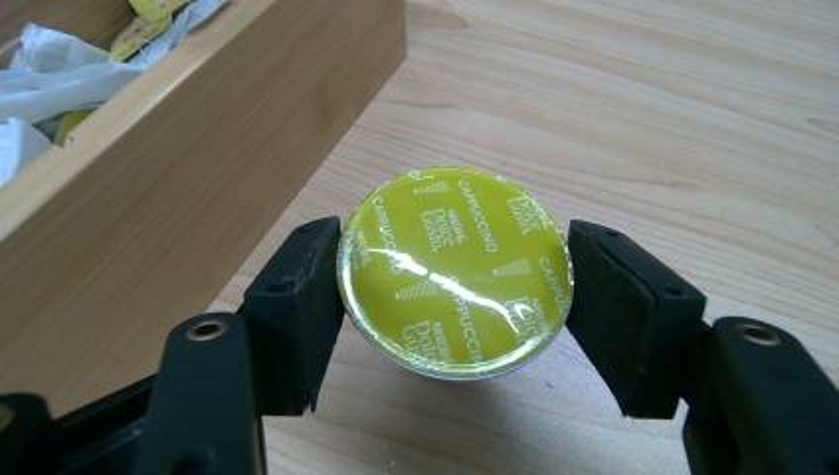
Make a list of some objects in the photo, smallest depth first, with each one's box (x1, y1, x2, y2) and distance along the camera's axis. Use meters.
1. wooden box: [0, 0, 406, 414], 0.114 m
2. white plastic bag: [0, 24, 146, 123], 0.141 m

